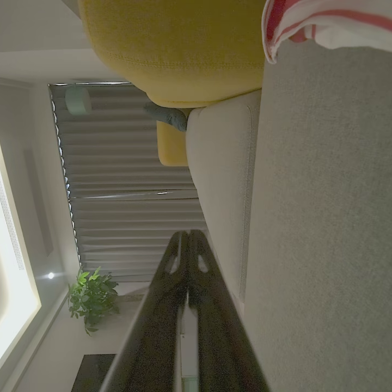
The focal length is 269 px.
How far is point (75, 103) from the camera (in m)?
2.980
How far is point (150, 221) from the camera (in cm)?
411.2
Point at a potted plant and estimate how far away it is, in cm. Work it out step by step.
Position in the image: (90, 296)
Endpoints: (76, 277), (108, 315)
Size in pixels = sqrt((108 - 76)^2 + (315 - 277)^2) = 50 px
Physical size ≈ 68.6 cm
Distance = focal length * physical size / size in pixels = 269 * 68.6 / 50 = 369.1 cm
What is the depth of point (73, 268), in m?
4.301
